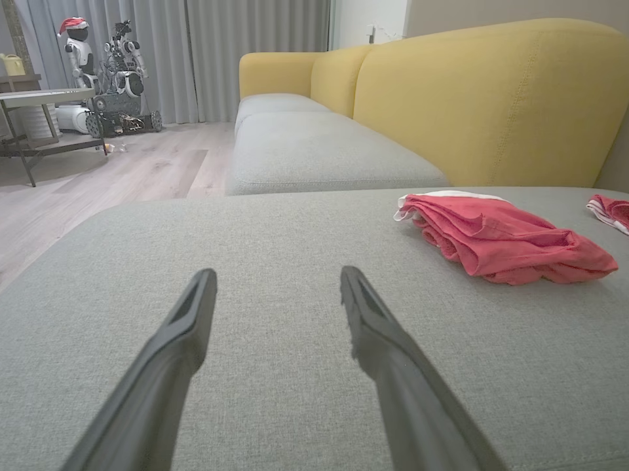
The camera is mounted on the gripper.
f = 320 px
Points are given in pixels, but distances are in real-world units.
distance between the spot at pixel <147, 43> and the spot at pixel <152, 86> ... 40 centimetres
Euclidean distance the spot at pixel <316, 176> to the spot at pixel <176, 326> ... 72 centimetres
camera range to the spot at pixel <316, 176> ... 78 centimetres
Euclidean the spot at pixel <141, 122>–the spot at pixel <21, 212> ... 196 centimetres
the spot at pixel <147, 43> distance to camera ... 316 centimetres
the spot at pixel <21, 212> camera distance ... 132 centimetres
camera-to-spot at pixel <152, 86> distance ... 334 centimetres
the spot at pixel <141, 122> depth from viewpoint ... 297 centimetres
